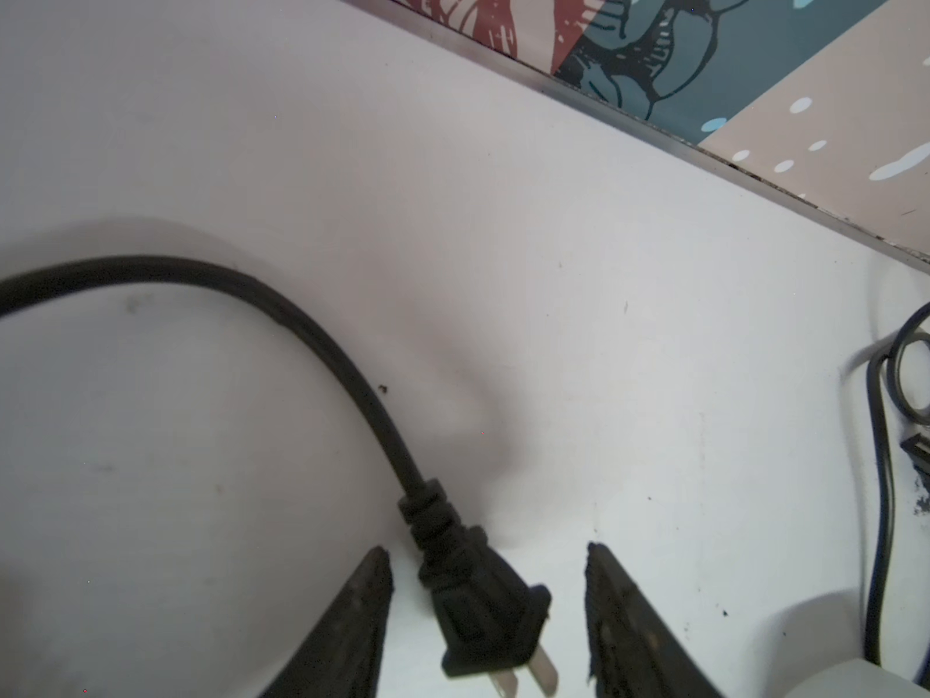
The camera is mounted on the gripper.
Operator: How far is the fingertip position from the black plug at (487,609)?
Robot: 1.0 centimetres
